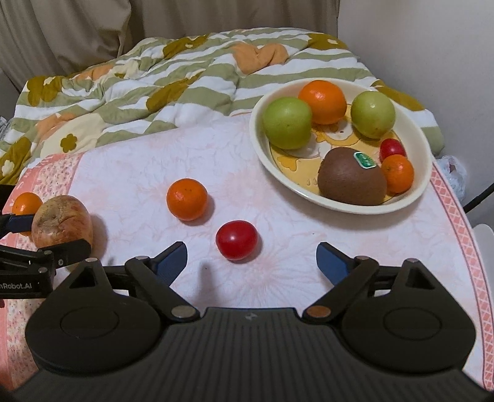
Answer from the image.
> Which way should the bowl at pixel (339, 206) be pushed to move it toward the nearest side edge of the photo, right or left?
right
> Which side of the frame should the arm head for if it wants to touch the bowl at pixel (339, 206): right or left?
right
